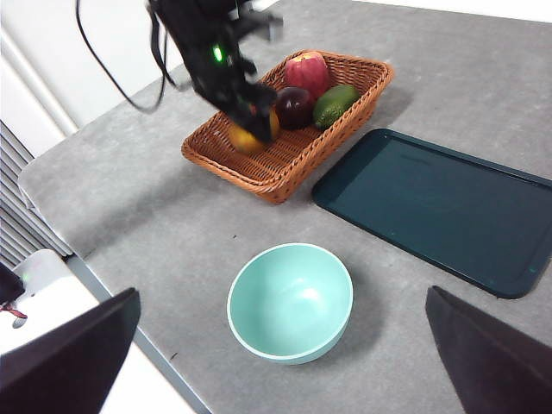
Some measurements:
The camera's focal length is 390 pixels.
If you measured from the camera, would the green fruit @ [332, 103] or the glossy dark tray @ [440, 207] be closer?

The glossy dark tray.

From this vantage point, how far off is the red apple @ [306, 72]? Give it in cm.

58.7 centimetres.

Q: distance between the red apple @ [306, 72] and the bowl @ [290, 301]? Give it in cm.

35.1 centimetres.

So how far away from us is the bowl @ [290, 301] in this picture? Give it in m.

0.413 metres.

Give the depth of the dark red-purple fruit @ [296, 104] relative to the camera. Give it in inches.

22.0 inches.

